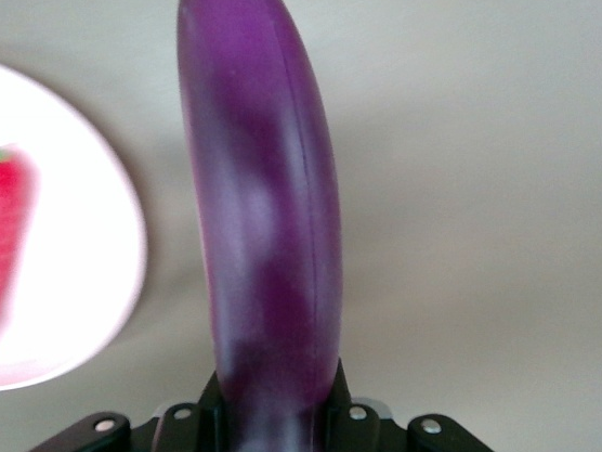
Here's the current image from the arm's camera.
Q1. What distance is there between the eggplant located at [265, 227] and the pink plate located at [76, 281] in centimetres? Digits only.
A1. 21.7

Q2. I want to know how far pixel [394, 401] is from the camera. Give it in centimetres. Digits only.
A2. 32.5

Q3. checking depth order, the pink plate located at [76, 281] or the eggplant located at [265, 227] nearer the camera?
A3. eggplant

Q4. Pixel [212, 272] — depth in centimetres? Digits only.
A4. 10.3

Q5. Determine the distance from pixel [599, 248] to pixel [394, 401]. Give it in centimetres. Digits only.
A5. 19.0

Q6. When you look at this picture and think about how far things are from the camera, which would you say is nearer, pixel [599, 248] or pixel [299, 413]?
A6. pixel [299, 413]

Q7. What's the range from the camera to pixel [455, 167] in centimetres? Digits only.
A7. 27.6

